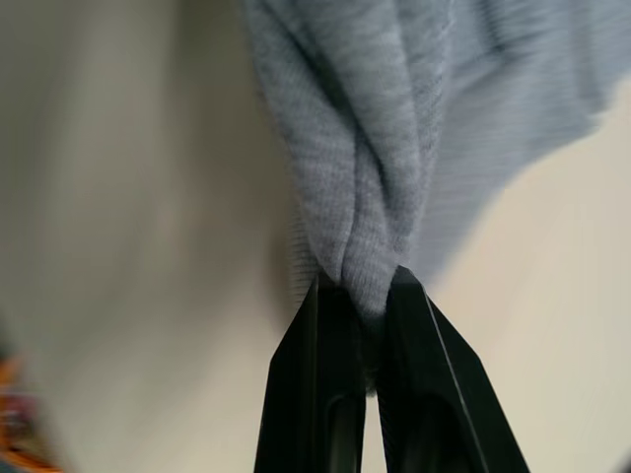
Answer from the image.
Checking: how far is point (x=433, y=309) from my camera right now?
Depth: 6.7 cm.
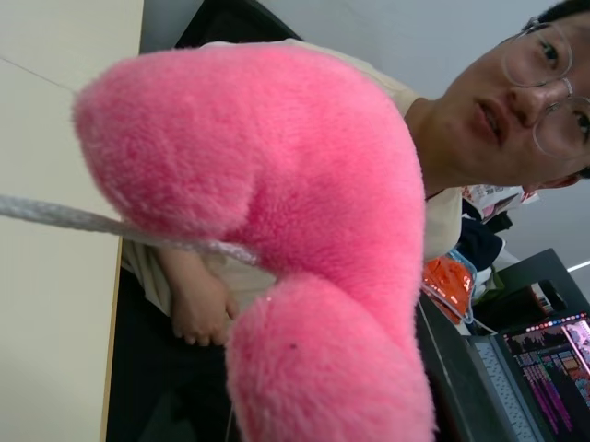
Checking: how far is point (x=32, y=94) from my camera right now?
Depth: 32.1 cm.
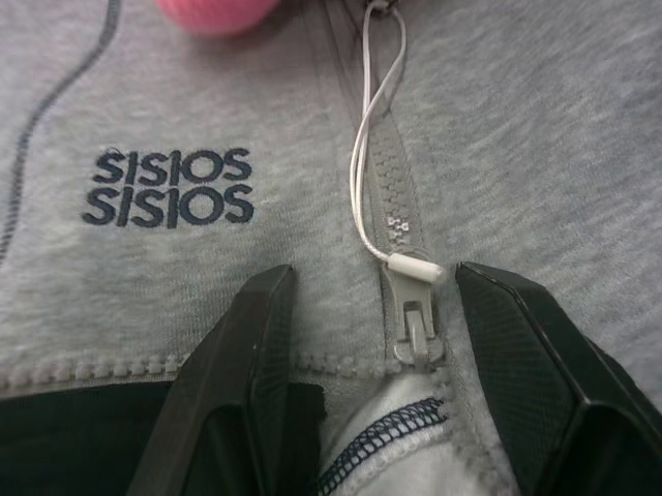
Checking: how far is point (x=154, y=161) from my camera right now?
Depth: 11.8 cm.
